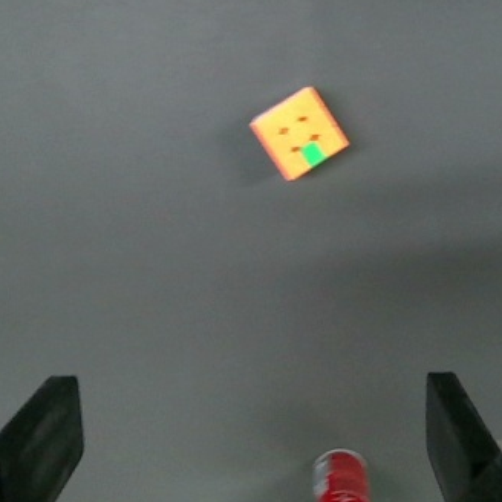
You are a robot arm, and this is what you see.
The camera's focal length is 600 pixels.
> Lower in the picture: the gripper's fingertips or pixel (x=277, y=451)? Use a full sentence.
Pixel (x=277, y=451) is lower in the picture.
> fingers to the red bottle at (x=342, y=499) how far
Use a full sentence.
The gap from the gripper tips to the red bottle at (x=342, y=499) is around 41.8 cm.
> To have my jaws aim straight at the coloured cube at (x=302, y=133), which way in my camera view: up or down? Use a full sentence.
For pointing at the coloured cube at (x=302, y=133), the required shift in the wrist image is up.
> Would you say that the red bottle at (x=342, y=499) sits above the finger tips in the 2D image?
No.
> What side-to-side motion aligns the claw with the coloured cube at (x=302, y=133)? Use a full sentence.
Taken left-right from the claw, the coloured cube at (x=302, y=133) is located 2.2 cm right.
